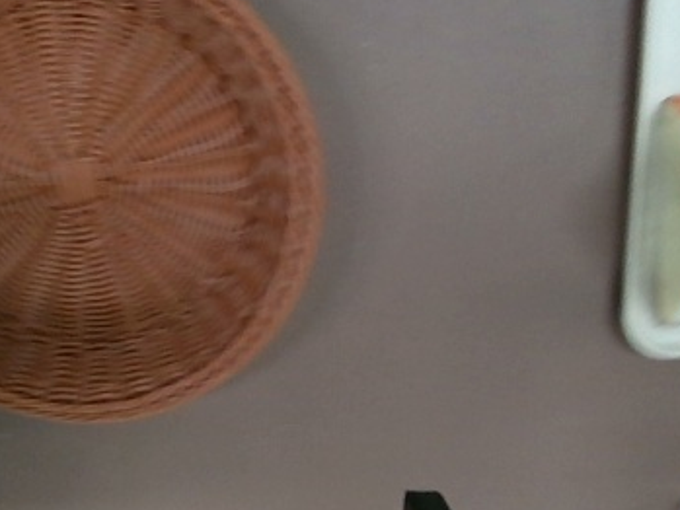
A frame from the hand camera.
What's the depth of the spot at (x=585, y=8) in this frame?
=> Around 0.481 meters
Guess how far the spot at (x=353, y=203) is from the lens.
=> Around 0.497 meters
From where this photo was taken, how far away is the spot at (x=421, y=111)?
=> Around 0.486 meters
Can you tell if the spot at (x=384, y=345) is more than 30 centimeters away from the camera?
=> Yes
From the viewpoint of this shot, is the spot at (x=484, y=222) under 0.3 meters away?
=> No
